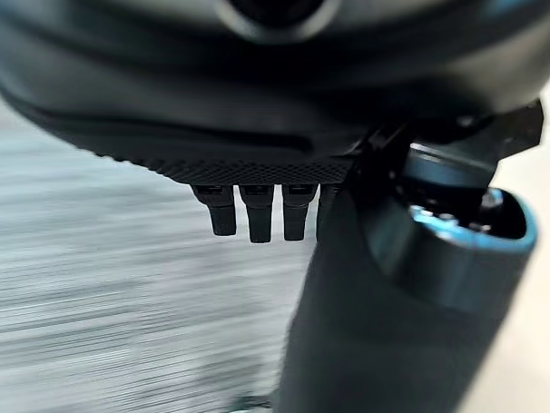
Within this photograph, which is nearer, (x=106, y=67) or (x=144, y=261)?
(x=106, y=67)

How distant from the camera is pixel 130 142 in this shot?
66mm

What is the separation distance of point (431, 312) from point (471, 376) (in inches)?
0.99

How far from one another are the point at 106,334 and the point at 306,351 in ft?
1.88

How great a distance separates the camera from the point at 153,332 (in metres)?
0.52

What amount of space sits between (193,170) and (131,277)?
56.6 cm

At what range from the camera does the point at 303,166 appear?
78 mm

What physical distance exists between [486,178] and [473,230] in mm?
12

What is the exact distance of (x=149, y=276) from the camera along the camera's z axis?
561 mm

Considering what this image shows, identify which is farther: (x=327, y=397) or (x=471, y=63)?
(x=327, y=397)

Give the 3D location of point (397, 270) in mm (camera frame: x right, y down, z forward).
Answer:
(27, 14, 60)

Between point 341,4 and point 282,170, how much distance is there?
0.04 metres

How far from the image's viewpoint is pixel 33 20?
0.145ft

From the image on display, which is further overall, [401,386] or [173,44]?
[401,386]

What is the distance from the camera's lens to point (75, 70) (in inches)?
2.01

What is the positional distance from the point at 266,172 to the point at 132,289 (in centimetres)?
57.0

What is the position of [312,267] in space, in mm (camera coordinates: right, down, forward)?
(12, 19, 87)

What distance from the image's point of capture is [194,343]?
52.1cm

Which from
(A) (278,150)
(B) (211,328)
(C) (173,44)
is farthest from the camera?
(B) (211,328)

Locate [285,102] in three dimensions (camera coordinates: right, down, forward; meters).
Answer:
(0.002, -0.021, 0.056)

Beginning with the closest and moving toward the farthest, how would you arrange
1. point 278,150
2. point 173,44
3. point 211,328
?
point 173,44 → point 278,150 → point 211,328

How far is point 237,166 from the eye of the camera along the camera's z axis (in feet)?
0.26

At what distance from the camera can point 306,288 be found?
9.0cm
